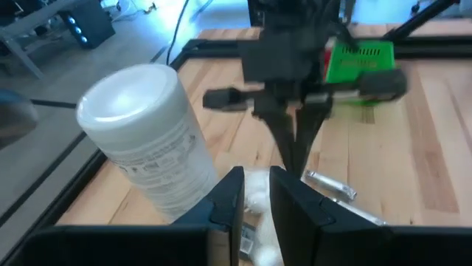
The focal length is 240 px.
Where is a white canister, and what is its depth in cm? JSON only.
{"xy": [136, 119], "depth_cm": 20.6}
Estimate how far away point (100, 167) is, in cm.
46.7
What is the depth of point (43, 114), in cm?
230.0
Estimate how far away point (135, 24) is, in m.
3.622
